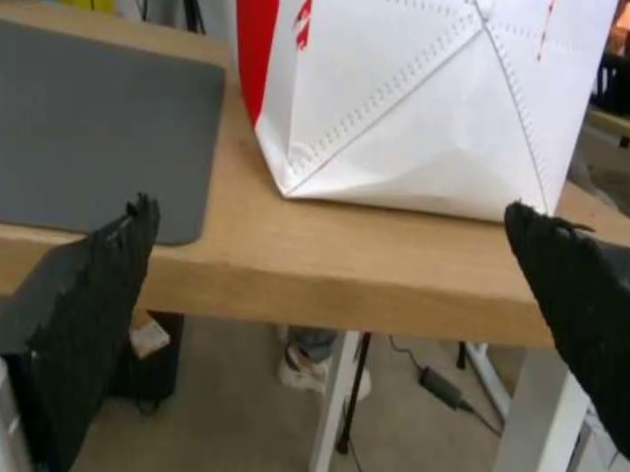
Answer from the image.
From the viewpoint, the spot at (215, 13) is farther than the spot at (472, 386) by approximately 1015mm.
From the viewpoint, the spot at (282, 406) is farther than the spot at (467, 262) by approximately 998mm.
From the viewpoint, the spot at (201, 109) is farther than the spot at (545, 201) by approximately 78mm.
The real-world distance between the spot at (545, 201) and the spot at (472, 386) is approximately 1329mm.
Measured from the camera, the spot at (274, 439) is 1142mm away.
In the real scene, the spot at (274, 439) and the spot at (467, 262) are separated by 1009mm, point to point.
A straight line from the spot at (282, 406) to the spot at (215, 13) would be 1949mm long.
